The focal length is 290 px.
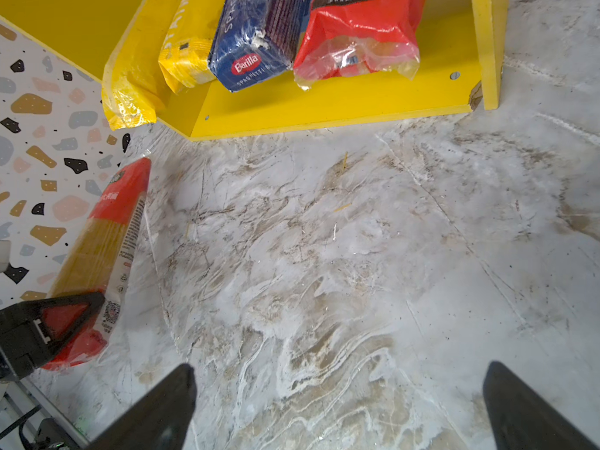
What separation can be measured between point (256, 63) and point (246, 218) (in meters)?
0.23

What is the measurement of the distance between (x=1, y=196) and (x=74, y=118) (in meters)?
0.20

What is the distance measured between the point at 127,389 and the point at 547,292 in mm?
524

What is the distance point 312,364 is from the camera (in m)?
0.30

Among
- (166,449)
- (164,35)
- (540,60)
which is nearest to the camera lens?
(166,449)

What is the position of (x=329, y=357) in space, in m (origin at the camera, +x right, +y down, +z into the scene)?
(0.031, 0.119, 0.288)

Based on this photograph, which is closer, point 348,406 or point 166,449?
point 166,449

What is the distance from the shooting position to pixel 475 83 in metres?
0.26

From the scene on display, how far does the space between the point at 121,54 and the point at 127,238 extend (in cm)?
23.4

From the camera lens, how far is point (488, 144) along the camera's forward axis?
25.1cm

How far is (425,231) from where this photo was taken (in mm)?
264

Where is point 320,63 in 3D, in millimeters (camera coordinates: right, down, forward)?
(14, -97, 183)

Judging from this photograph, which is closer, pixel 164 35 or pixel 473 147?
pixel 473 147

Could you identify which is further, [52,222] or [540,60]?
[52,222]

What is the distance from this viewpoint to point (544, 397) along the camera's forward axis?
0.18m

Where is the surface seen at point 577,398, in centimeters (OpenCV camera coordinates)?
(18.2, 10.7, 17.3)

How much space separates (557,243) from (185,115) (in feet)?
1.87

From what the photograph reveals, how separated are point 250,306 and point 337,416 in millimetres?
153

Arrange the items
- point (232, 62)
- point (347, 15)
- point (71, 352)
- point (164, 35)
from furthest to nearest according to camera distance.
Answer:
point (71, 352) > point (164, 35) > point (232, 62) > point (347, 15)

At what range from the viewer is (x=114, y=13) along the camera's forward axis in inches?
18.20

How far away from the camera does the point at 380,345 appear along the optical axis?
0.856ft

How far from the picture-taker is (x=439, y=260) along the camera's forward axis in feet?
0.82

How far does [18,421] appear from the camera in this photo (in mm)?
579
